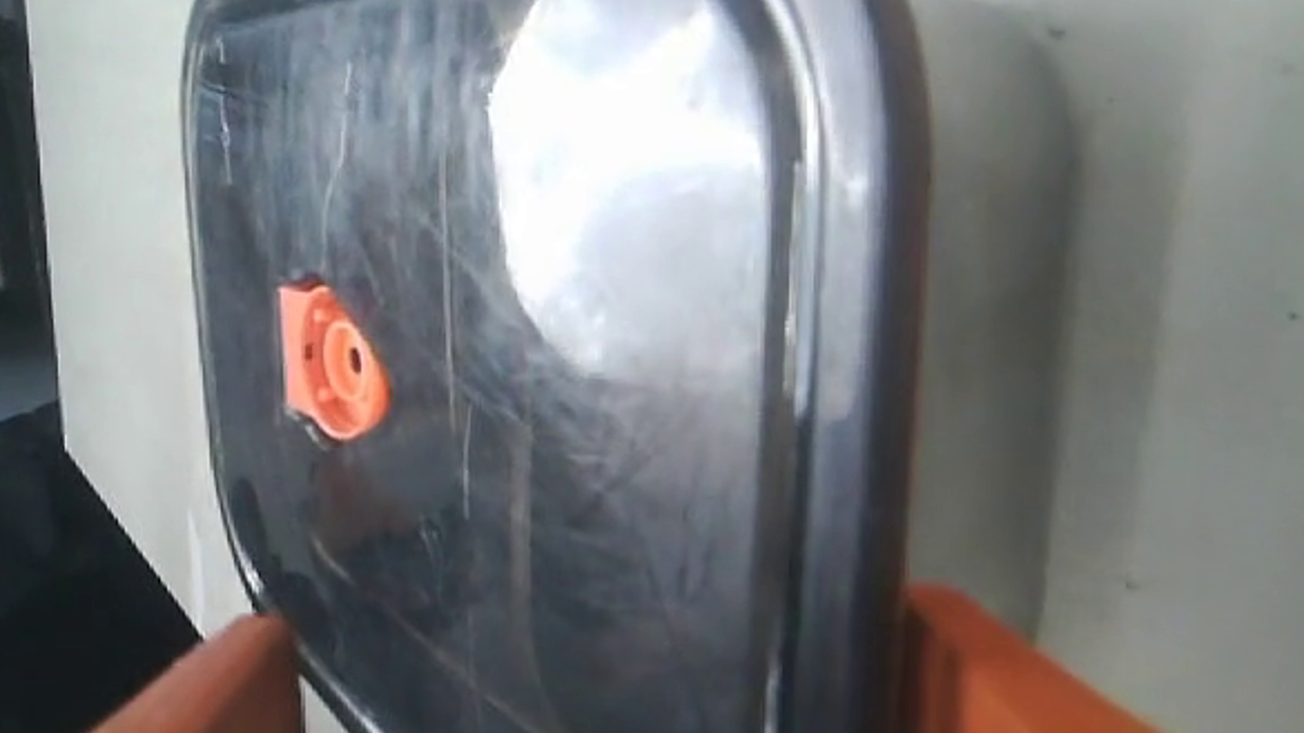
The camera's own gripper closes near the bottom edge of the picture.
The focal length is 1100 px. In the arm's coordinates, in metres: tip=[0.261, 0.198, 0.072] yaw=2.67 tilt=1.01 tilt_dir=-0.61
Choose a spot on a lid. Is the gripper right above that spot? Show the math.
Lid: at (558, 223)
Spot straight below the gripper: (1080, 550)
Error right in the picture ≈ -0.033 m
Error up in the picture ≈ 0.048 m
Picture right, in the arm's axes = (cos(yaw), sin(yaw)) = (cos(2.67), sin(2.67)) = (-0.891, 0.454)
Picture up, in the arm's axes = (-sin(yaw), cos(yaw)) = (-0.454, -0.891)
Move = error right * picture right + error up * picture up = -0.033 * (-0.891, 0.454) + 0.048 * (-0.454, -0.891) = (0.008, -0.058) m
New position = tip + move = (0.261, 0.198) + (0.008, -0.058) = (0.269, 0.140) m
Distance to move = sqrt(0.008^2 + (-0.058)^2) = 0.059 m
Lined up (within 0.02 m)? 0.059 >= 0.02, so no
